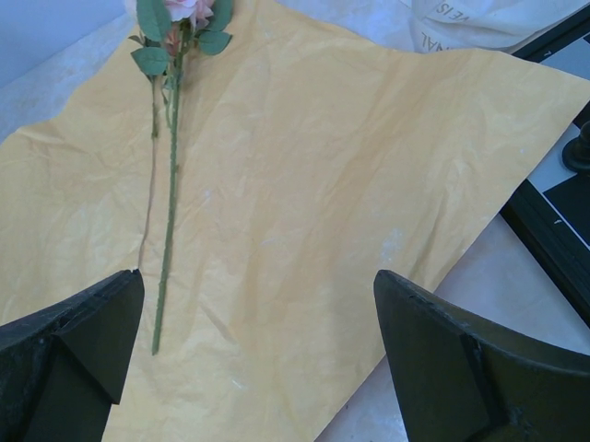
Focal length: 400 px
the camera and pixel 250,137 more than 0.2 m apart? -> Yes
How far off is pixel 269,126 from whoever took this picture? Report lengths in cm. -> 37.3 cm
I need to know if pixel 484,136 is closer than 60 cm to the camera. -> Yes
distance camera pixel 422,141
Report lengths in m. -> 0.266 m
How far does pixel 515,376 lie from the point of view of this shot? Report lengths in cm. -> 6.8 cm
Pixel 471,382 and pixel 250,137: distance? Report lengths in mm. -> 327 mm
